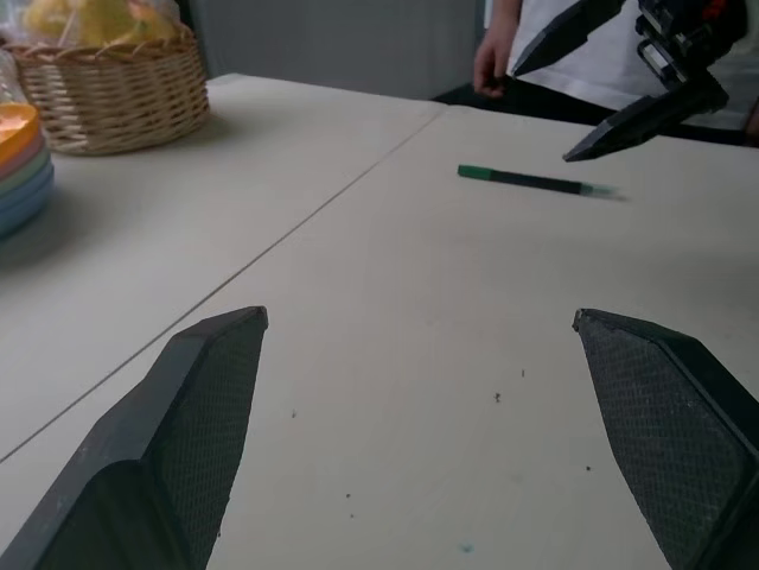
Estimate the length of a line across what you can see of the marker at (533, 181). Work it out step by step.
True size ≈ 14.5 cm
Edges: (457, 169), (626, 196)
Size in the image = sqrt((626 - 457)^2 + (196 - 169)^2) = 171 px
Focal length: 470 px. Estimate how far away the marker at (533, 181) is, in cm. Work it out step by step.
Distance = focal length * true size / size in the image = 470 * 14.5 / 171 = 39.9 cm
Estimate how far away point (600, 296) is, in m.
0.280
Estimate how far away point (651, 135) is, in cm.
25.9
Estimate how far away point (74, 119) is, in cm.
41.5
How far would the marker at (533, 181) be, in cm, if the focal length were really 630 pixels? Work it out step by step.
Distance = focal length * true size / size in the image = 630 * 14.5 / 171 = 53.4 cm
